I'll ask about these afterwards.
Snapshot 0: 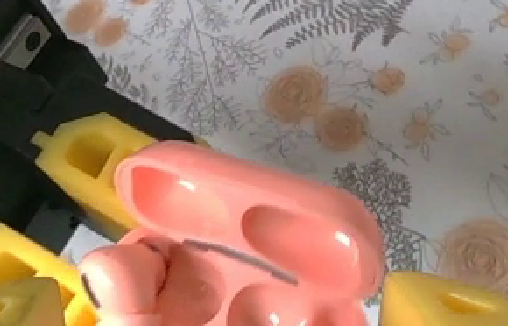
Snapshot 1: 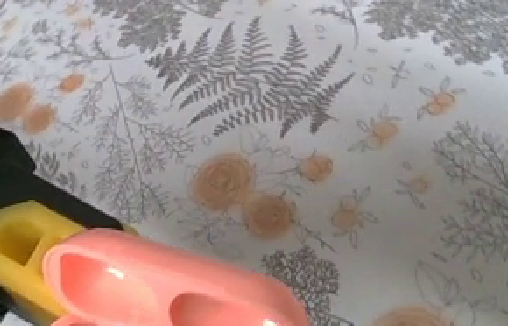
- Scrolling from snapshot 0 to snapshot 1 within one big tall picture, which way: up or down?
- up
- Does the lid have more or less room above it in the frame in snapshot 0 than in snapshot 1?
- less
